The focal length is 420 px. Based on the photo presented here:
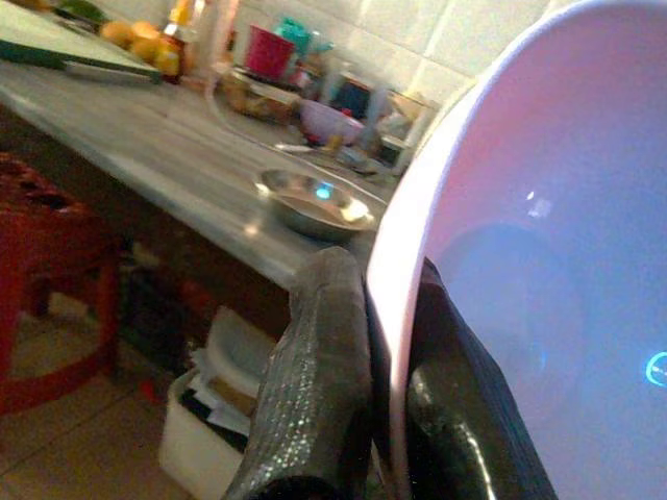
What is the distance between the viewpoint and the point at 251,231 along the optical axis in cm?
37.1

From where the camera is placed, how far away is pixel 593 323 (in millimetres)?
147

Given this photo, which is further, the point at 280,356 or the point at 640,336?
the point at 640,336

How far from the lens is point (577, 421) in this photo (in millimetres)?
141

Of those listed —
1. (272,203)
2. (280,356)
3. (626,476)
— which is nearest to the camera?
(280,356)

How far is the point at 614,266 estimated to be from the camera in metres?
0.14

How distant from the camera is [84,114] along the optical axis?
468 millimetres

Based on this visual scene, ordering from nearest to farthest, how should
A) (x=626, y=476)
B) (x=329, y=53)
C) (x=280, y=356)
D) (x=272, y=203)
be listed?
(x=280, y=356) < (x=626, y=476) < (x=272, y=203) < (x=329, y=53)

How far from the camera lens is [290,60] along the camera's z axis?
947mm

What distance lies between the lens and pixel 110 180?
17.09 inches

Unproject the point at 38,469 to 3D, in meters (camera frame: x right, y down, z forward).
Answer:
(-0.558, 0.430, 0.794)

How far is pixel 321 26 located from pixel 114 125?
2.118ft

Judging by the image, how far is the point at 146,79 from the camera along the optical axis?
708mm

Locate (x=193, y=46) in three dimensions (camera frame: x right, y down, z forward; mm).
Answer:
(-273, -385, 822)

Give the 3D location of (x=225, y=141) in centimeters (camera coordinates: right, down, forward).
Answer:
(-15.3, -14.6, 60.1)

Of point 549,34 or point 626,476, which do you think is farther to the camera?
point 626,476

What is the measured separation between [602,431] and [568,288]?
0.05 metres

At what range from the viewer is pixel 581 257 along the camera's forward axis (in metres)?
0.14

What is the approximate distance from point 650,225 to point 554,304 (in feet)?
0.12

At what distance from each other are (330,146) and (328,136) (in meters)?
0.03

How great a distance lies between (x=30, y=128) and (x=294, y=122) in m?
0.49

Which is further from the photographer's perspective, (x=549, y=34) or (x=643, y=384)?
(x=643, y=384)

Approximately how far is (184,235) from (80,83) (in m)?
0.33
